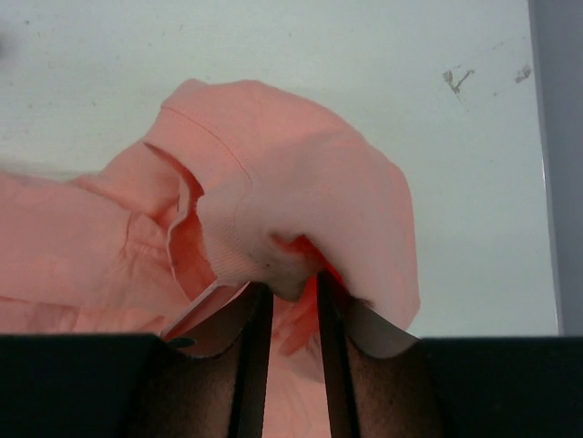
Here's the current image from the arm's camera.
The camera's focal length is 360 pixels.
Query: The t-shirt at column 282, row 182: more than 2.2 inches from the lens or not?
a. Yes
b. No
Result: a.
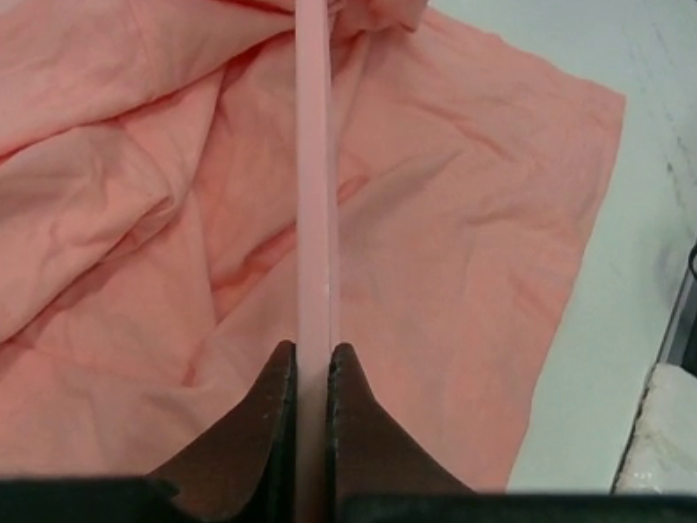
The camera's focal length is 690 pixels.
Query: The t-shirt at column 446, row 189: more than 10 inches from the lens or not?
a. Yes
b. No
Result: a.
